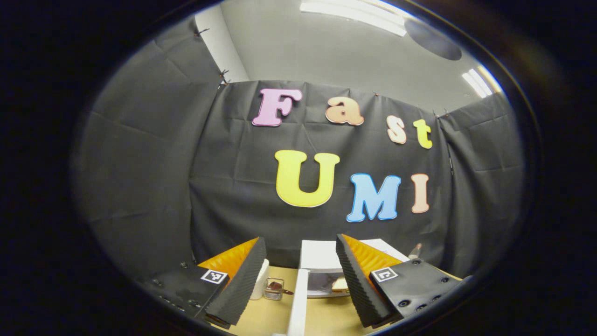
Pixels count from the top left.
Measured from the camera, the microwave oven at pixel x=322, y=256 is 48.1 centimeters away.
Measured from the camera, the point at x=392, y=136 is 83.8 centimeters away.
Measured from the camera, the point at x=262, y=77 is 209.7 centimeters away.
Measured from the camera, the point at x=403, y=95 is 178.1 centimeters away.
